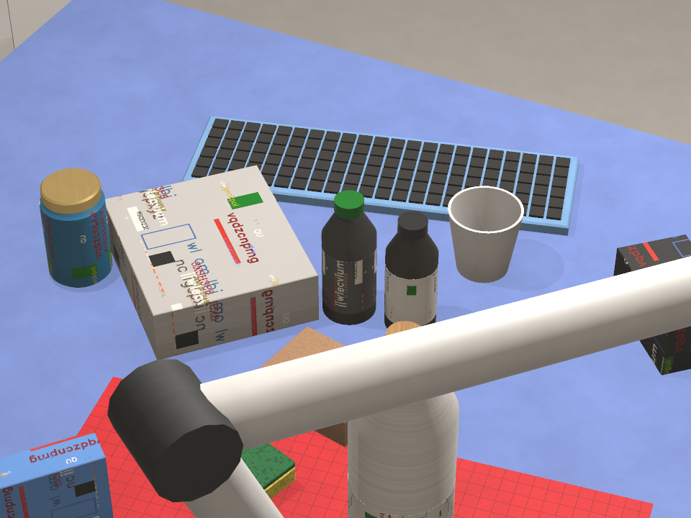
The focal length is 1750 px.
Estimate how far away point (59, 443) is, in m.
1.54
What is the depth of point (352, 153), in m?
2.00
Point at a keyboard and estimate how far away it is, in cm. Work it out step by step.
Pixel: (386, 170)
Edge pixels: (194, 152), (573, 196)
Size in pixels = √((573 − 194)² + (196 − 152)²) = 382 px
Real size ≈ 43.3 cm
Distance = focal length × real size / size in pixels = 1750 × 43.3 / 382 = 198.4 cm
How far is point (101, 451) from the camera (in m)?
1.53
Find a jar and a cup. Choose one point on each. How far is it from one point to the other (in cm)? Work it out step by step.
Jar: pixel (75, 227), depth ≈ 178.6 cm
Cup: pixel (484, 231), depth ≈ 187.6 cm
Offset across the image ≈ 42.4 cm
Depth offset = 187.6 − 178.6 = 9.0 cm
Distance = √(offset across the image² + depth offset²) = √(42.4² + 9.0²) = 43.3 cm
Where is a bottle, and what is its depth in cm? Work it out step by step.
Pixel: (349, 262)
Edge pixels: (322, 257), (376, 257)
Size in pixels = 376 − 322 = 54 px
Real size ≈ 5.4 cm
Distance = focal length × real size / size in pixels = 1750 × 5.4 / 54 = 175.0 cm
